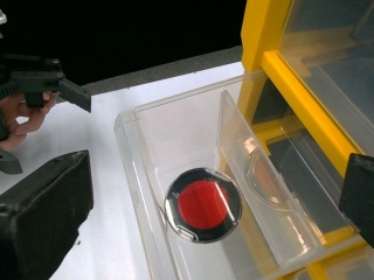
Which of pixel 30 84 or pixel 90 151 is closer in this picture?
pixel 30 84

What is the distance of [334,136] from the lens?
12.9 cm

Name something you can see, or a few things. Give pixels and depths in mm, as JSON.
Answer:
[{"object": "red-centred disc", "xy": [204, 204], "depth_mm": 201}]

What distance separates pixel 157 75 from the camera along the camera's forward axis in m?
1.232

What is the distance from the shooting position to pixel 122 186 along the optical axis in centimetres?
34.8

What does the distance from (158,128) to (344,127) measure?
0.377ft

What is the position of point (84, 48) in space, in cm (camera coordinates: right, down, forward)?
(-43.2, -38.9, 107.5)

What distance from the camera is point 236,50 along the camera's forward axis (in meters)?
1.306

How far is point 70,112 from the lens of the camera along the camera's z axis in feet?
1.376

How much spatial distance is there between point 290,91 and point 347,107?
0.036 metres

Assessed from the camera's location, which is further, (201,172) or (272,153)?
(272,153)

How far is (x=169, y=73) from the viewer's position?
4.041 feet

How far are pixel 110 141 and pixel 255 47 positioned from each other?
0.284m

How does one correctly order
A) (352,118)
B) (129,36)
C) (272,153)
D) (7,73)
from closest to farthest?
1. (352,118)
2. (272,153)
3. (7,73)
4. (129,36)

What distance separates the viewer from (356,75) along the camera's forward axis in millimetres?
114

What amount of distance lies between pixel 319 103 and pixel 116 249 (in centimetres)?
27.3

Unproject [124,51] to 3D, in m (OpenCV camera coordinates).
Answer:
(-0.279, -0.395, 1.138)

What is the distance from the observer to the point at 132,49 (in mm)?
1141
